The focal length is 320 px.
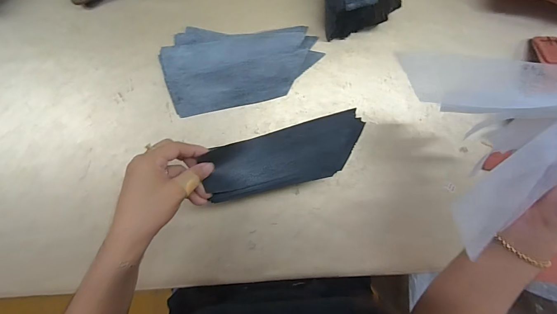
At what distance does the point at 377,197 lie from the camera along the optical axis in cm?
46.5

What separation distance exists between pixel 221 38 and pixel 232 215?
0.810ft

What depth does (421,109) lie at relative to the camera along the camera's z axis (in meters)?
0.47

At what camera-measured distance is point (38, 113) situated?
43.7 centimetres

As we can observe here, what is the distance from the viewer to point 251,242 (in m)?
0.45

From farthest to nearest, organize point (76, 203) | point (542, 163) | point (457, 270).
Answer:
point (76, 203) → point (457, 270) → point (542, 163)

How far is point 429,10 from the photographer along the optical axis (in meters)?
0.47

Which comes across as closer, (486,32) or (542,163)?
(542,163)

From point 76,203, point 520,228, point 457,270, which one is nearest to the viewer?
point 520,228

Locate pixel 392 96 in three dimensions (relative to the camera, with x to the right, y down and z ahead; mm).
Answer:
(167, -88, 471)

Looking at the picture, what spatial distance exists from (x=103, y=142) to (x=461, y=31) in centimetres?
54.6

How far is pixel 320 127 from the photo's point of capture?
15.33 inches

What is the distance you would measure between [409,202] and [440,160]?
0.08 meters

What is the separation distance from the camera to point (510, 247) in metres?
0.31

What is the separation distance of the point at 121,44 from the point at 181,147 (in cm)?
21.3

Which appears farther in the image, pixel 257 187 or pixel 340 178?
pixel 340 178

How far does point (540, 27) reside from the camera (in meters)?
0.48

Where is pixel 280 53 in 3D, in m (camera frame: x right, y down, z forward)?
(0.003, -0.142, 0.441)

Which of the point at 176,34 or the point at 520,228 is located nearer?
the point at 520,228

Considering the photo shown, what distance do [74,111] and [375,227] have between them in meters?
0.45

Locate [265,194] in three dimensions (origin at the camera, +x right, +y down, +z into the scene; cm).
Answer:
(-1.9, 5.4, 45.6)

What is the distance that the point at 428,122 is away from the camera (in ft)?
1.55

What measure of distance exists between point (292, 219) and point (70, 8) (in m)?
0.43
